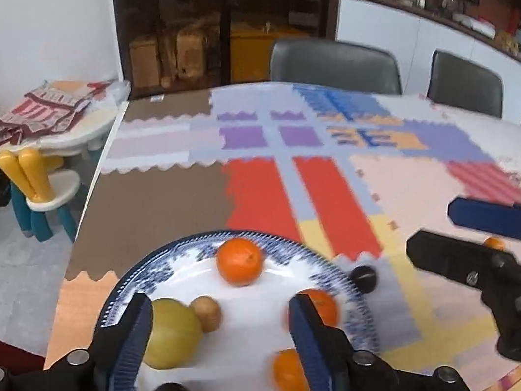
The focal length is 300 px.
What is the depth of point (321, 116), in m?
0.497
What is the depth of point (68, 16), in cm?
107.7
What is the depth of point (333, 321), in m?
0.202
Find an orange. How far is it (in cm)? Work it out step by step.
Location: (239, 258)
Edge pixels: (222, 244), (256, 278)
Size in pixels = sqrt((256 - 222)**2 + (278 - 244)**2) = 48 px
Physical size ~ 3.9 cm
Depth = focal length * physical size / size in pixels = 300 * 3.9 / 48 = 24.4 cm
